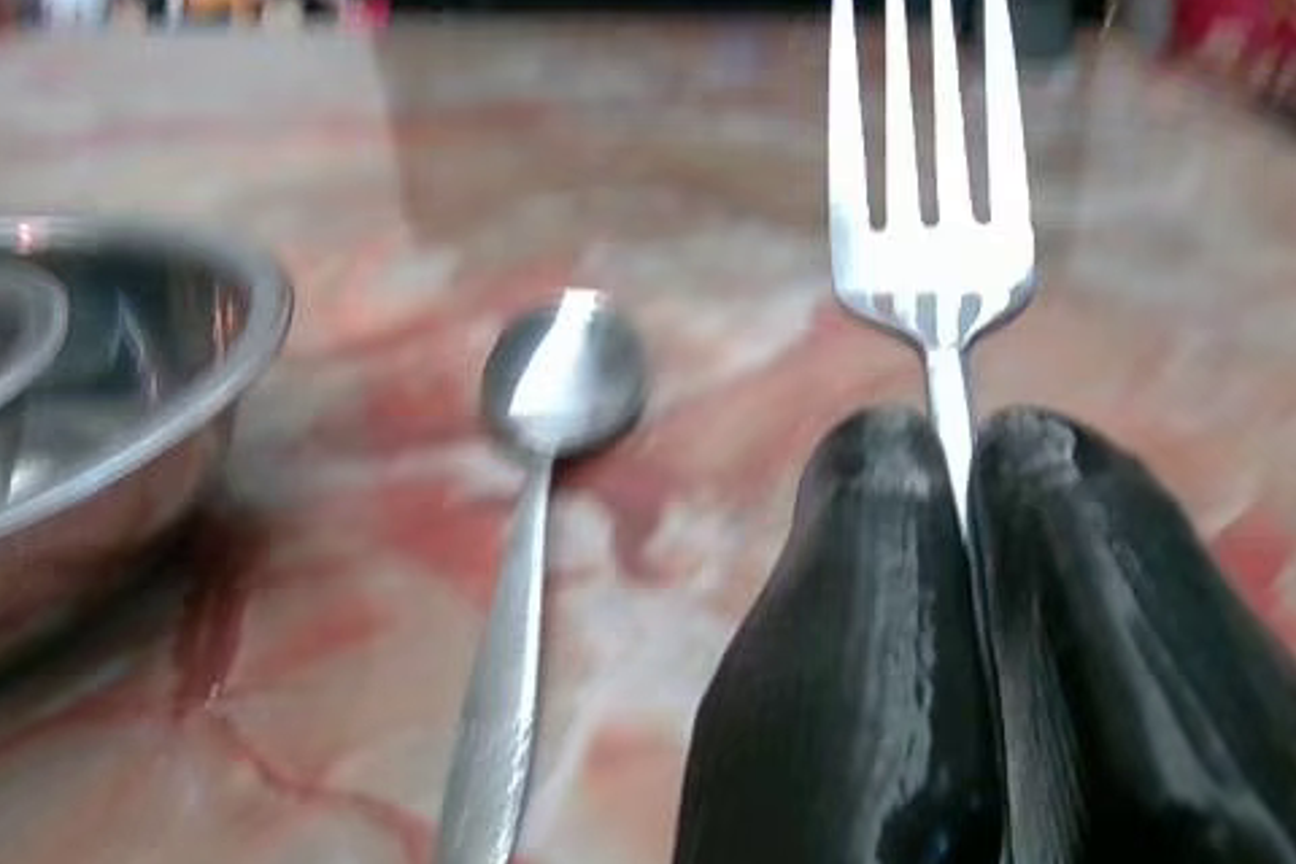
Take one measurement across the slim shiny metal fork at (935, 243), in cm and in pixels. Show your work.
Real size ≈ 2.3 cm
Edge pixels: (834, 249), (1033, 238)
Apparent size = √((1033 - 834)² + (249 - 238)²) = 199 px
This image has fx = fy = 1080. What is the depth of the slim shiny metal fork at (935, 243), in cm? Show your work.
Distance from the camera = focal length × real size / apparent size = 1080 × 2.3 / 199 = 12.5 cm
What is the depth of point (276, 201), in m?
0.490
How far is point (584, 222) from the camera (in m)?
0.451
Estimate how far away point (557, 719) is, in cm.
18.5
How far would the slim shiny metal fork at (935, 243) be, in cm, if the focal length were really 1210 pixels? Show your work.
Distance from the camera = focal length × real size / apparent size = 1210 × 2.3 / 199 = 14.0 cm
